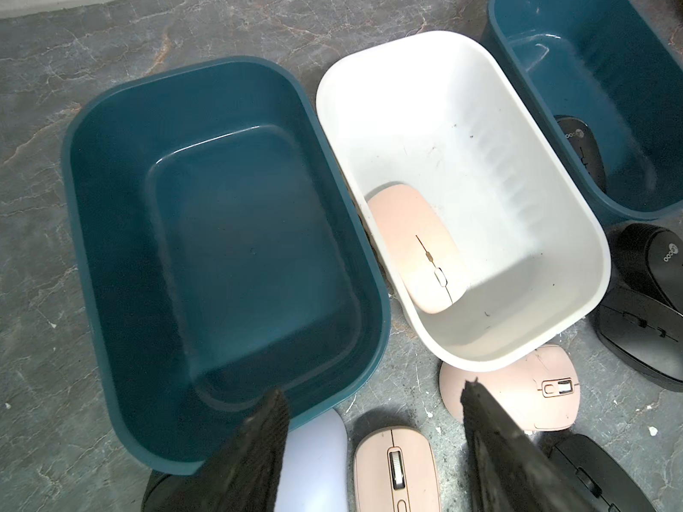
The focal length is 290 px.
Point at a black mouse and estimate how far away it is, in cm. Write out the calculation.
Pixel: (647, 334)
Edge pixels: (634, 368), (674, 310)
Size in pixels = sqrt((674 - 634)^2 + (368 - 310)^2) = 70 px
True size ≈ 5.8 cm
Depth = focal length * true size / size in pixels = 290 * 5.8 / 70 = 24.0 cm
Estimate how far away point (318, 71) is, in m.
0.304
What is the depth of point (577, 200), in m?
0.219
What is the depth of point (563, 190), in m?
0.225
